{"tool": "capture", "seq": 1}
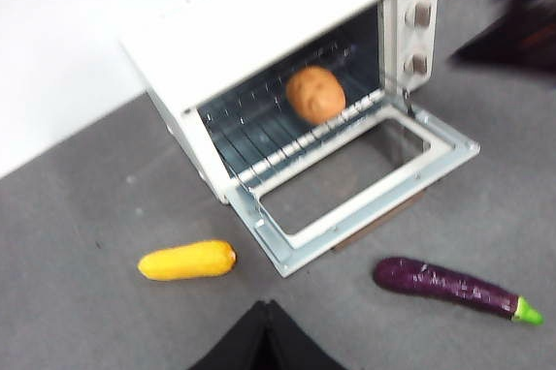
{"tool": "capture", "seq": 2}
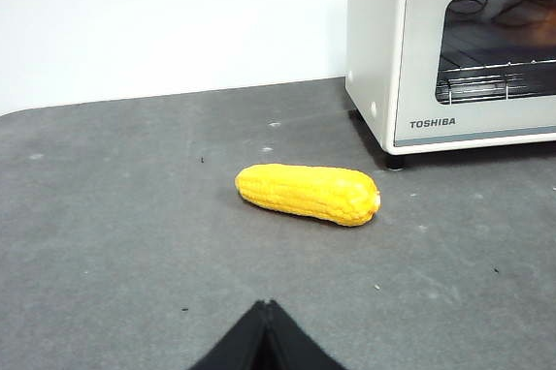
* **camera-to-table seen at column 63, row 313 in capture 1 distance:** 60.6cm.
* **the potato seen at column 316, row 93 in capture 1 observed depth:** 57.5cm.
